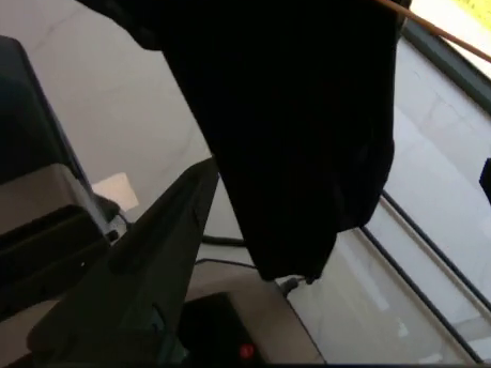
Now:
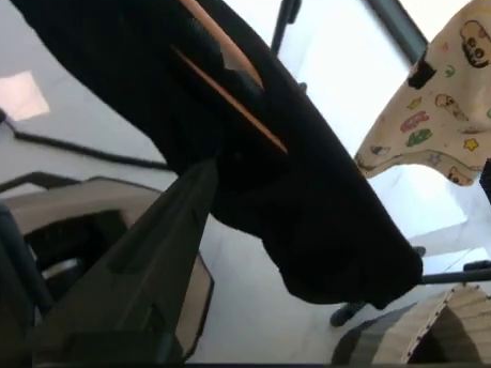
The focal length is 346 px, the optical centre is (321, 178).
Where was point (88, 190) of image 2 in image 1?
[196, 274]
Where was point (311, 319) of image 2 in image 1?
out of view
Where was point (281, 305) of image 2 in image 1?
out of view
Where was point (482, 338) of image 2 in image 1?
out of view
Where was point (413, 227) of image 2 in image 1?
out of view
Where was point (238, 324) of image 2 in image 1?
out of view
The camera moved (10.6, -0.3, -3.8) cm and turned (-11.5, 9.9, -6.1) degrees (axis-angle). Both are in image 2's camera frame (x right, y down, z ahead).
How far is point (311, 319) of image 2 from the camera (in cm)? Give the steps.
Same point in image 1: out of view, so can't triangulate
Depth by eye: about 101.4 cm
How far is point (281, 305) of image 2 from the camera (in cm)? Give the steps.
Same point in image 1: out of view, so can't triangulate
Depth by eye: about 101.2 cm
